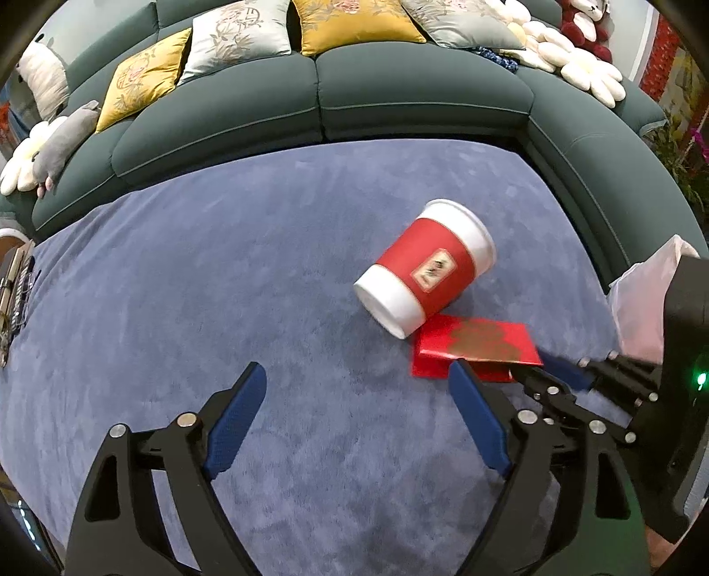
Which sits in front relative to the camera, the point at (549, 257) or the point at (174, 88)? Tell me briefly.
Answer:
The nearer one is the point at (549, 257).
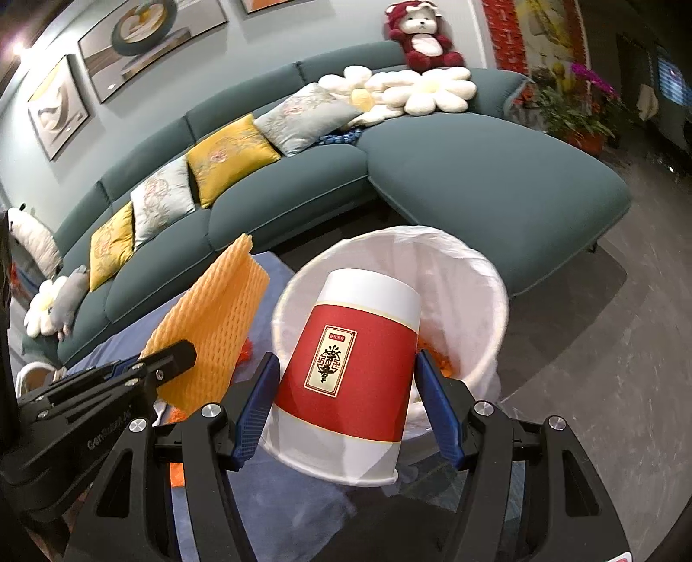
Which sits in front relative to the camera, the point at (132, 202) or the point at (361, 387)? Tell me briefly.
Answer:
The nearer one is the point at (361, 387).
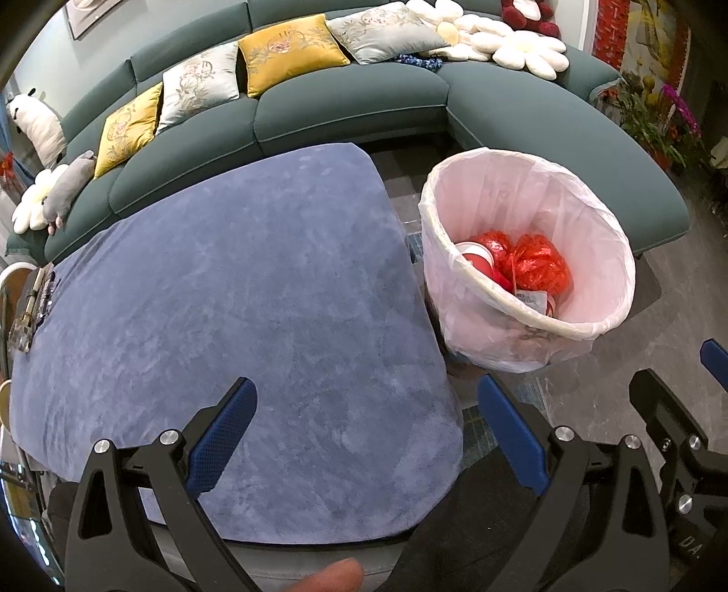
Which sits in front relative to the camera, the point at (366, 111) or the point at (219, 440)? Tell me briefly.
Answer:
The nearer one is the point at (219, 440).
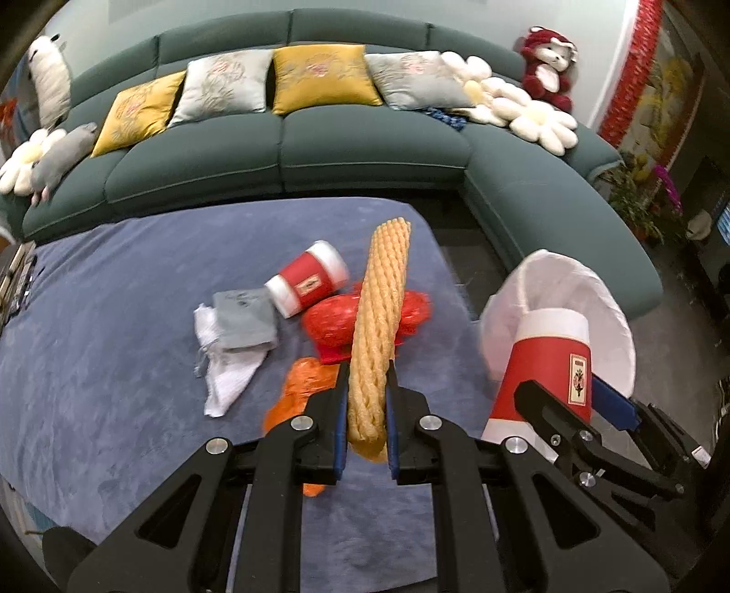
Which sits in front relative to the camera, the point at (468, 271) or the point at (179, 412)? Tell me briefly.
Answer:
The nearer one is the point at (179, 412).
